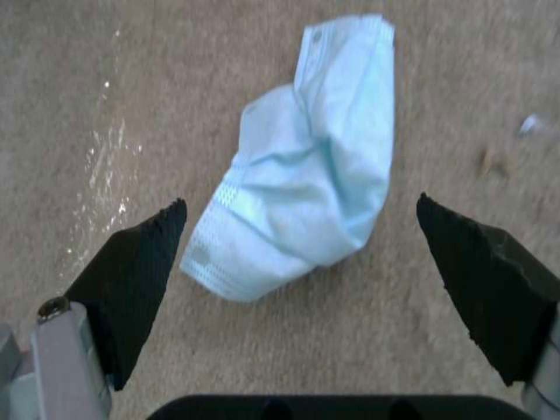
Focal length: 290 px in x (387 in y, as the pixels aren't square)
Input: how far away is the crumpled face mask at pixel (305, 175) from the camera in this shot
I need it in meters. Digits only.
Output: 0.129
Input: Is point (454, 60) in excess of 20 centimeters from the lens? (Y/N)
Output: N
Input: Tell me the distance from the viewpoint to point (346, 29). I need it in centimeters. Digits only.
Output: 15.4
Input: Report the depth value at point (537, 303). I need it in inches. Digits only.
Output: 2.8
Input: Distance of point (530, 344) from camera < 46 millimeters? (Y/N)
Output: N
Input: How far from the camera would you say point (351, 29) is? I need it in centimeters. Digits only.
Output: 15.2
